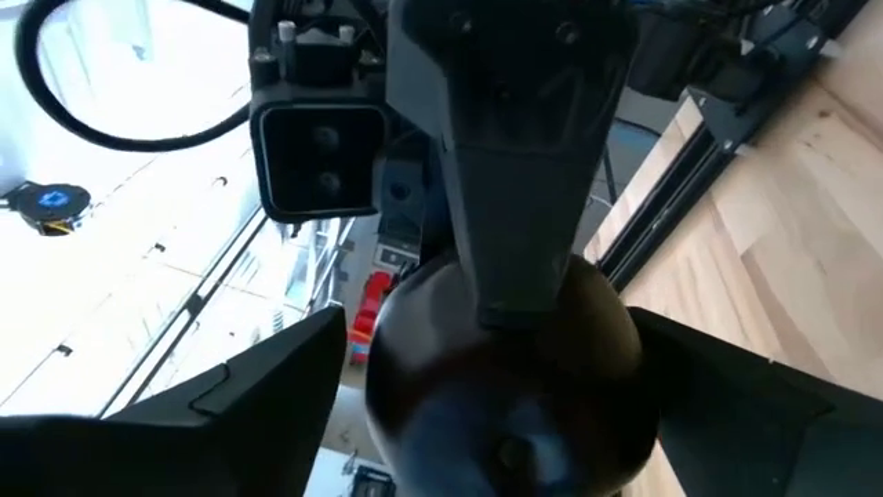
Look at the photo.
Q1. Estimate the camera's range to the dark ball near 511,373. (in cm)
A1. 7.2cm

